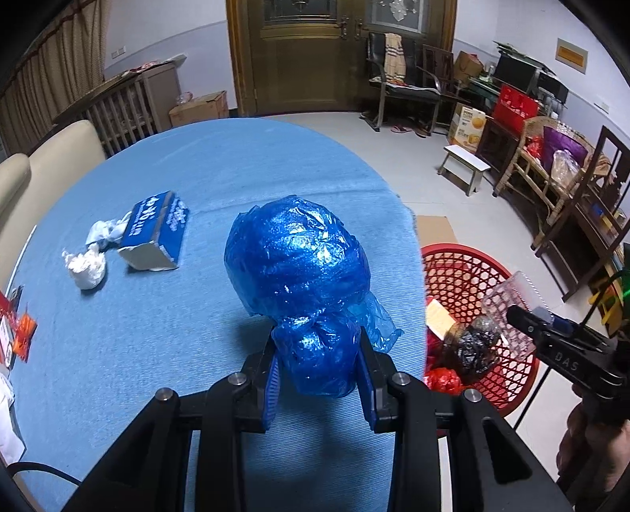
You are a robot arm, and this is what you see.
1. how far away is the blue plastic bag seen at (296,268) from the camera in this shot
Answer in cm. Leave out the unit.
9.4
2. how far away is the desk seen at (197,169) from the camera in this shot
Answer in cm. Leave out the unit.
34.8
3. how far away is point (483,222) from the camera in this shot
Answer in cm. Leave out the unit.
118.0
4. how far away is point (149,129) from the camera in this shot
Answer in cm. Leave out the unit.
144.6
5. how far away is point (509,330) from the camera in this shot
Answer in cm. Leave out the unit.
20.0
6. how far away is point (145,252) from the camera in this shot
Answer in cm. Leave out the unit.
20.0
